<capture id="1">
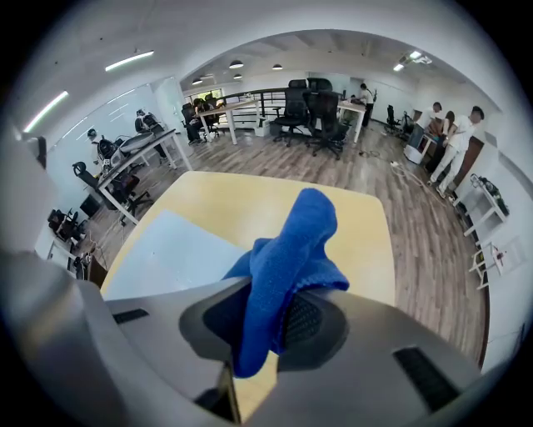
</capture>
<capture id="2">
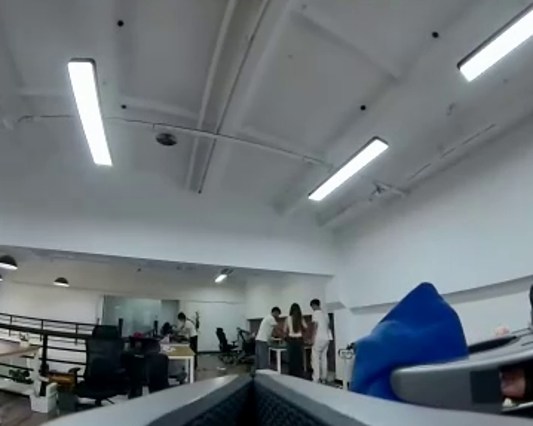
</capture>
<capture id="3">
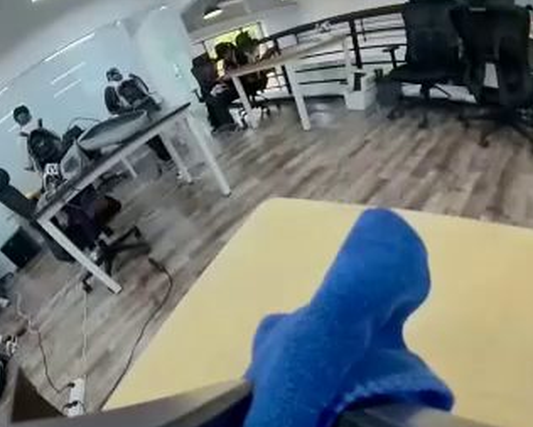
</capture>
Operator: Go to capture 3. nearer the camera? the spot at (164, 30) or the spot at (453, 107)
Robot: The spot at (453, 107)
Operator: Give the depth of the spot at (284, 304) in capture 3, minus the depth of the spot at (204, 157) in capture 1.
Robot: -6.5 ft
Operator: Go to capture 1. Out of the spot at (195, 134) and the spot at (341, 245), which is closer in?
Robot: The spot at (341, 245)
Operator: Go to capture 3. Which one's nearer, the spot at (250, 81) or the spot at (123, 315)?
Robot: The spot at (123, 315)
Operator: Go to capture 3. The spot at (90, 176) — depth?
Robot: 4.4 ft
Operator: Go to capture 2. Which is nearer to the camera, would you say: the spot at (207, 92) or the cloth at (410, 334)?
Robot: The cloth at (410, 334)
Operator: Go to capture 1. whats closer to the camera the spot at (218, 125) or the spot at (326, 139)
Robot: The spot at (326, 139)
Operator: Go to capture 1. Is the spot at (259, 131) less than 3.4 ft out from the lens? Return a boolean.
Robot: False
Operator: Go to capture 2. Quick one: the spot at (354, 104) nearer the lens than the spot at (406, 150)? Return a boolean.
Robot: True
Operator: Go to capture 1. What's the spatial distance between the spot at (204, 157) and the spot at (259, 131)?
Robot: 4.2 ft
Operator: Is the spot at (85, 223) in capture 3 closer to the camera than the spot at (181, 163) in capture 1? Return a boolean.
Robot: True
